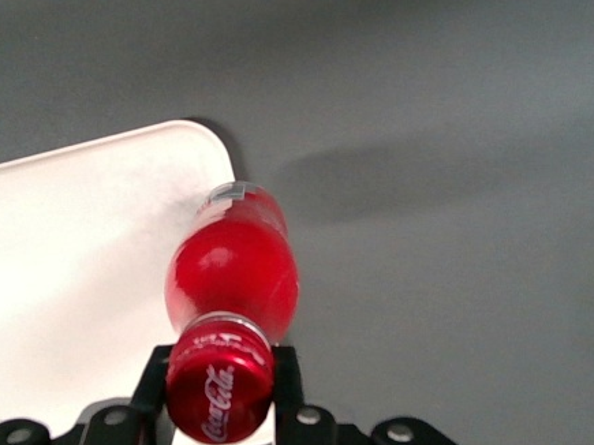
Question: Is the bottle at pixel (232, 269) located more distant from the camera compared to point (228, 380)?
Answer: yes

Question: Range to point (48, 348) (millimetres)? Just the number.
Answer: 401

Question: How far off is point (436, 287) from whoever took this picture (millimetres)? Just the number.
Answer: 407

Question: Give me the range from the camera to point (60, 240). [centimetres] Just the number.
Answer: 37.6

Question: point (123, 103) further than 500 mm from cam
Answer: no

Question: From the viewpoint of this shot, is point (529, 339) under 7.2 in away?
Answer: no

